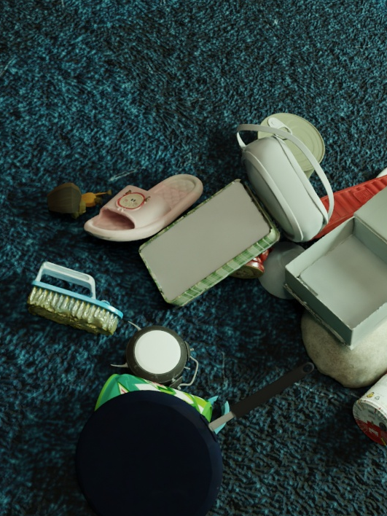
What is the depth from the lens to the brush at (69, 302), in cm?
99.1
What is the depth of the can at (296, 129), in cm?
123.4
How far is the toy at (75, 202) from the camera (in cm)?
106.3
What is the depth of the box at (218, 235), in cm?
104.8
